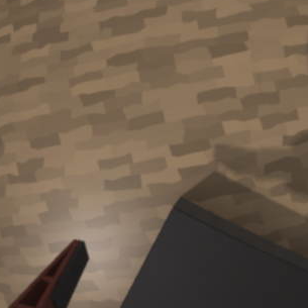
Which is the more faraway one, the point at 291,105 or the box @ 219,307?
The point at 291,105.
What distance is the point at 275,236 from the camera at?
Around 22.5 centimeters.
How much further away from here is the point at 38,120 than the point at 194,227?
Around 8.5 centimeters.
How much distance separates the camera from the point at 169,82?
Around 24.3 centimeters.
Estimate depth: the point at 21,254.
Around 25.9 centimeters.
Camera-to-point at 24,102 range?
Around 26.4 centimeters.
